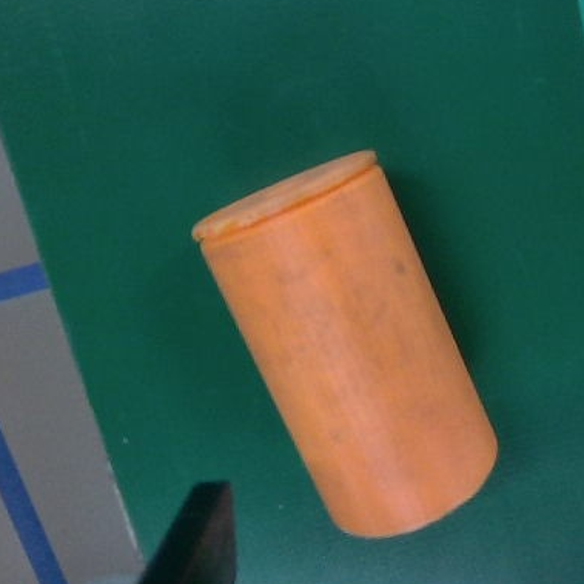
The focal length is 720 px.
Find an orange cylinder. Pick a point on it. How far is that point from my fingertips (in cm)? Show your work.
Where the fingertips would meet: at (445, 493), depth ≈ 16.0 cm
Orange cylinder: at (313, 259), depth ≈ 14.7 cm
Forward = object depth − fingertip depth = 14.7 − 16.0 = -1.3 cm
Right of the fingertips ≈ -2.8 cm
Down from the fingertips ≈ -5.3 cm
Total distance = √(forward² + right² + down²) = √((-1.3)² + (-2.8)² + (-5.3)²) = 6.1 cm
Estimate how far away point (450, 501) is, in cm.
16.3
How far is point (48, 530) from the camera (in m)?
0.28
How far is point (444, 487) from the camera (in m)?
0.16
